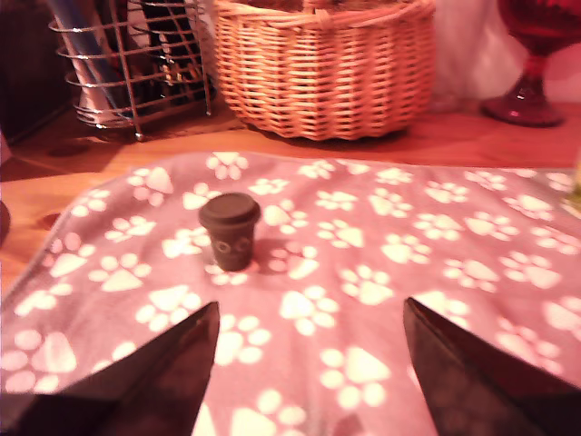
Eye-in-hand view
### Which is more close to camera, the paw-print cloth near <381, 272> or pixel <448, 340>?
Closer: pixel <448, 340>

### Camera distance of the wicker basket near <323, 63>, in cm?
It's about 34.7 cm away.

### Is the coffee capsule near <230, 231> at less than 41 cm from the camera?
Yes.

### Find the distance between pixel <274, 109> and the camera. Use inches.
Maybe 15.2 in.

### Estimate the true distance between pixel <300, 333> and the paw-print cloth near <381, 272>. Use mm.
I get 70 mm.

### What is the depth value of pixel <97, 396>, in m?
0.076 m, roughly.

